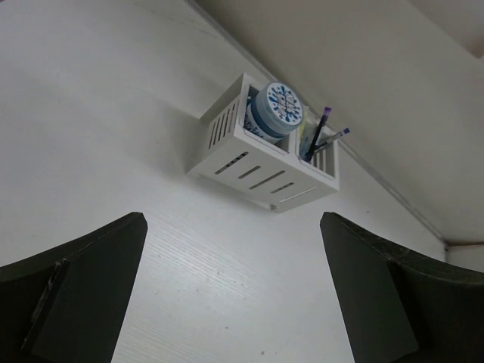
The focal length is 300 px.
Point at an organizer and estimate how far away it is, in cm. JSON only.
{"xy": [269, 174], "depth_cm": 40.2}
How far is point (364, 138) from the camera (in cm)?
73.1
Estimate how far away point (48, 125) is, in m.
0.351
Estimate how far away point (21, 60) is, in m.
0.357
